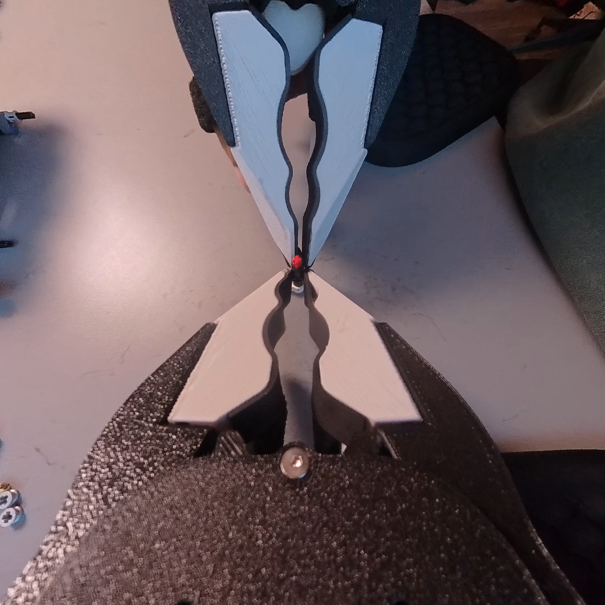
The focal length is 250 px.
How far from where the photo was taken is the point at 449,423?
0.210 feet

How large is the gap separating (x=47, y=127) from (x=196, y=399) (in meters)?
0.295

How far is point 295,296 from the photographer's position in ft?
0.561

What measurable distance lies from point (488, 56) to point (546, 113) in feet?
0.265

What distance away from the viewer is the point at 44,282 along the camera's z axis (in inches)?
6.70

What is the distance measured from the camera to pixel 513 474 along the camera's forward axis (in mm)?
124

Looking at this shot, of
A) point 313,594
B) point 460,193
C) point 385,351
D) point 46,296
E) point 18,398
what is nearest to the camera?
point 313,594

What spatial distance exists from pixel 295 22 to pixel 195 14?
0.138ft

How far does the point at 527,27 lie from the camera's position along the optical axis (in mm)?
1456

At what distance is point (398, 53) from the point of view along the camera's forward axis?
10.2cm

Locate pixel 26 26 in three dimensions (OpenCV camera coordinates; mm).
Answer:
(-280, -280, 258)

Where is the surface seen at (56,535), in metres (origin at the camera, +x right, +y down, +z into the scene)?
(-0.045, 0.043, 0.047)

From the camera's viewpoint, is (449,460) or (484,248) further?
(484,248)

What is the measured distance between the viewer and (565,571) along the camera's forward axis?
11.0cm

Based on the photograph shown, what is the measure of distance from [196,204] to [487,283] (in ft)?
0.714

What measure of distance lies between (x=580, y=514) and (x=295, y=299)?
174 millimetres

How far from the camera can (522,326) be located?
0.165 m

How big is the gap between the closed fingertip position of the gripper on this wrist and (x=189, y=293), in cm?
7.8

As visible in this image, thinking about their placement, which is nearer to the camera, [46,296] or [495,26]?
[46,296]

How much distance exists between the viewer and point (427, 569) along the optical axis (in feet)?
0.129

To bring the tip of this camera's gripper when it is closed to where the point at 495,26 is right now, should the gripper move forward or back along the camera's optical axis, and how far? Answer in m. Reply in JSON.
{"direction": "forward", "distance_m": 1.315}

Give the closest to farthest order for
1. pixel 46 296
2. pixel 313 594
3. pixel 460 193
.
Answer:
pixel 313 594 < pixel 46 296 < pixel 460 193

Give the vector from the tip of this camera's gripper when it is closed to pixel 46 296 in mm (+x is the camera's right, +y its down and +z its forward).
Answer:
(-169, 10, 15)

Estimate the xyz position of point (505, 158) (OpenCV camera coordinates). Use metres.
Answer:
(0.169, -0.119, 0.211)

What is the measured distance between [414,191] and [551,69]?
0.166 metres

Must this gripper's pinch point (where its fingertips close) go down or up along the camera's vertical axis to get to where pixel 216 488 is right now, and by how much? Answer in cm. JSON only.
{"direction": "down", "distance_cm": 5.0}

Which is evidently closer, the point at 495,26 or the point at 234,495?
the point at 234,495
